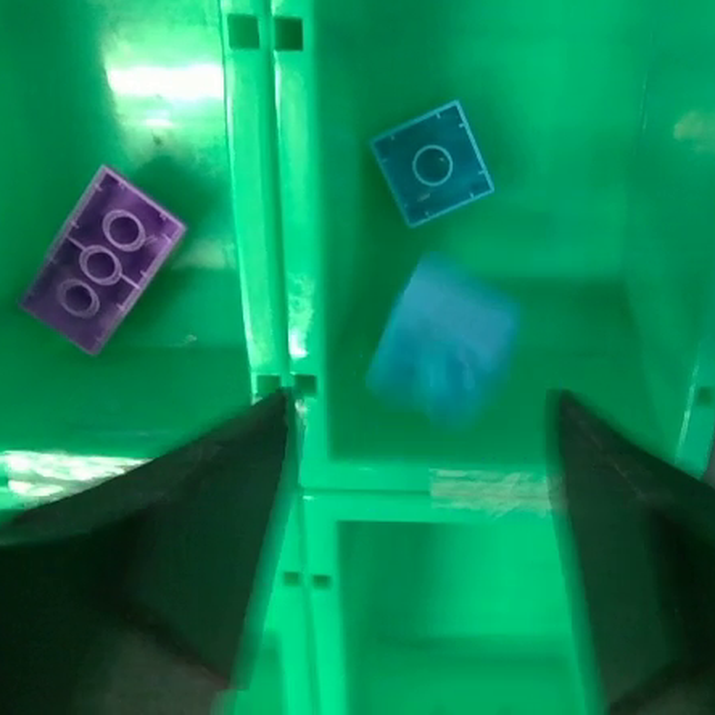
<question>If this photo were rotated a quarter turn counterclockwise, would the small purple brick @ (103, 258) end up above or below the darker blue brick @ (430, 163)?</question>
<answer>below</answer>
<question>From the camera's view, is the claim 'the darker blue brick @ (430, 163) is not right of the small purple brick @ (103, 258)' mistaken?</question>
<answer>yes</answer>
